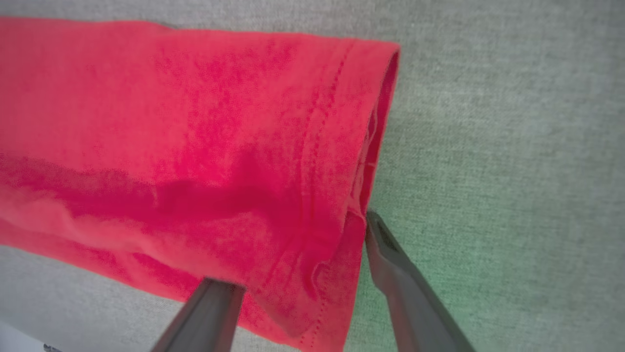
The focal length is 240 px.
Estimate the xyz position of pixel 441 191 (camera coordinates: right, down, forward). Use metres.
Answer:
(0.048, 0.006, 0.091)

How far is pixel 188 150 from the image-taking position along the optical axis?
0.102m

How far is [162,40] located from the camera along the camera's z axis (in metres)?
0.095

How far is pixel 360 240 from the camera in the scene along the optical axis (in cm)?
9.1

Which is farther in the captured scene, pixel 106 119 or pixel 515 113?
pixel 106 119

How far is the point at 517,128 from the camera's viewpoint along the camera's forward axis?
83 mm

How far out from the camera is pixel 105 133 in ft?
0.362

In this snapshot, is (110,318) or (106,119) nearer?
(106,119)

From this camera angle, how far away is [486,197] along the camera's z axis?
88 millimetres

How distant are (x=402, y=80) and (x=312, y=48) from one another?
34mm

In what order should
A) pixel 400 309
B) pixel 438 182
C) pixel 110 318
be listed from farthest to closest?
pixel 110 318
pixel 438 182
pixel 400 309

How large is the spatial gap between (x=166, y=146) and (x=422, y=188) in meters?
0.106

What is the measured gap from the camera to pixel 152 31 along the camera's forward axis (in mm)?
97

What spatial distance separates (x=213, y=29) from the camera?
9.7cm

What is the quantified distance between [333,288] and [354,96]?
7.2 cm

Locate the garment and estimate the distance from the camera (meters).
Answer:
[195,147], 0.101 meters

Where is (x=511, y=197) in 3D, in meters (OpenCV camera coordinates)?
(0.072, 0.008, 0.087)

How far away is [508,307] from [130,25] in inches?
7.51
